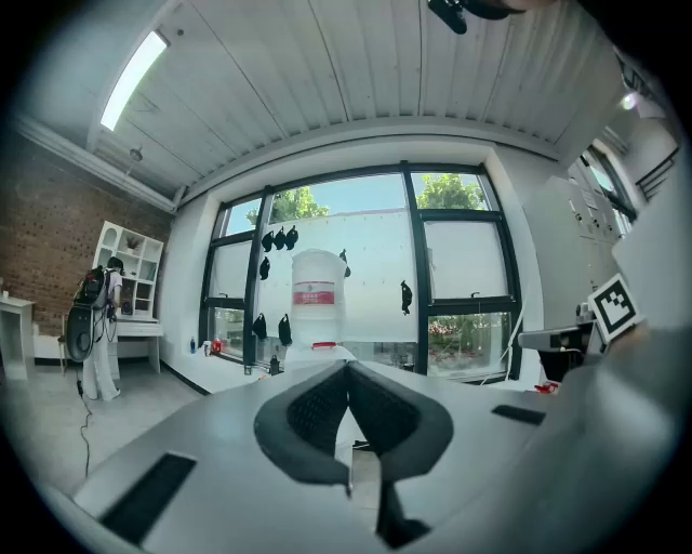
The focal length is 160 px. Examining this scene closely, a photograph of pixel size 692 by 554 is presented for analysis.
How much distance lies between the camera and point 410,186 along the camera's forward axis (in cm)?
143.2

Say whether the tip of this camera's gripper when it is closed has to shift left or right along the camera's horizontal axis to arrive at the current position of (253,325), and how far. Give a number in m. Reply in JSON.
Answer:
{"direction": "left", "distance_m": 0.991}

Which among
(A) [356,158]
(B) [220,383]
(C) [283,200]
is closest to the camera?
(B) [220,383]

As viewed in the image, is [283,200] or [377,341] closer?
[377,341]

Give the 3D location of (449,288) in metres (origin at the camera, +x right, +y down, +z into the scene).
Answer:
(0.881, 0.092, 1.226)

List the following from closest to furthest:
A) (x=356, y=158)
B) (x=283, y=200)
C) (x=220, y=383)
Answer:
1. (x=220, y=383)
2. (x=356, y=158)
3. (x=283, y=200)

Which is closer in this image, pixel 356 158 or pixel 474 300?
pixel 474 300

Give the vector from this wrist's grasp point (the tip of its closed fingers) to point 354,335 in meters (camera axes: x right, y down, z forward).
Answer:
(0.081, 0.461, 1.272)

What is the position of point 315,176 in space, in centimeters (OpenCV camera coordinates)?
(-35.3, -123.7, 180.5)

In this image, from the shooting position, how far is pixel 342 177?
5.640 ft

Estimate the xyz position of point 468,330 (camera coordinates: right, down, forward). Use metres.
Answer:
(1.059, 0.452, 1.152)

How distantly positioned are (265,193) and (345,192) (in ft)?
3.593

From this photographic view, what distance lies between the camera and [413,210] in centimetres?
137.8

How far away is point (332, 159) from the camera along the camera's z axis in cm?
156.1

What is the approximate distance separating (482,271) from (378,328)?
105.2 centimetres

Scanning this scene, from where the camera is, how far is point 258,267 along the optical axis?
175.4cm

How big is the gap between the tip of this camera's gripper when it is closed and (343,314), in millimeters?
671

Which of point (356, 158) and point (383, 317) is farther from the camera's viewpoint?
point (356, 158)

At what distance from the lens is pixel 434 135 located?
120.4 centimetres

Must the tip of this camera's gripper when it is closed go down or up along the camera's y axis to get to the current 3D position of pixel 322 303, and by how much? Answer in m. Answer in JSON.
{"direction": "down", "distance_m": 0.060}

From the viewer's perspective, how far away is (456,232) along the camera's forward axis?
129.3 centimetres

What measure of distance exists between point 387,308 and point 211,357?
2.192 metres

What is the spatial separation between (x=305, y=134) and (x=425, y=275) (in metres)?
1.931

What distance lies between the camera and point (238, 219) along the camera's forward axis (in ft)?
6.962

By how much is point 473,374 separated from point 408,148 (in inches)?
87.33

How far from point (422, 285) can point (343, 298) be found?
786mm

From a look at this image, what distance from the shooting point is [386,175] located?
161.6 centimetres
